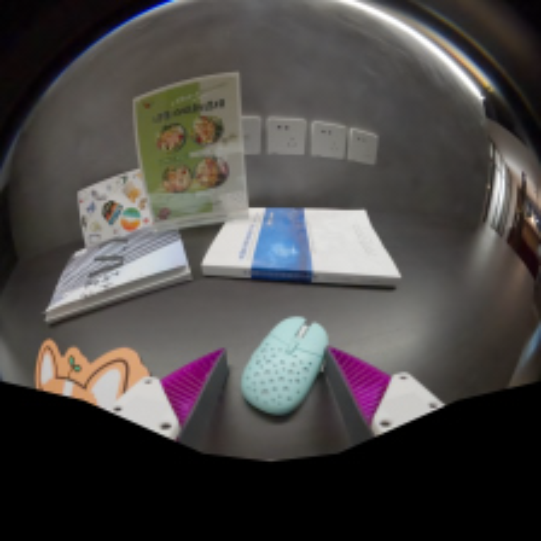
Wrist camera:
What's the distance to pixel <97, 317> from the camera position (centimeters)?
21.9 cm

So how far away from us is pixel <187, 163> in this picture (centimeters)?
33.9 cm

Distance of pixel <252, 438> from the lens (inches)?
5.2 in

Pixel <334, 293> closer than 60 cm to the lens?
yes

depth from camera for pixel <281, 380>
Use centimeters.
14.1 cm

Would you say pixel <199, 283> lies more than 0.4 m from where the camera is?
no

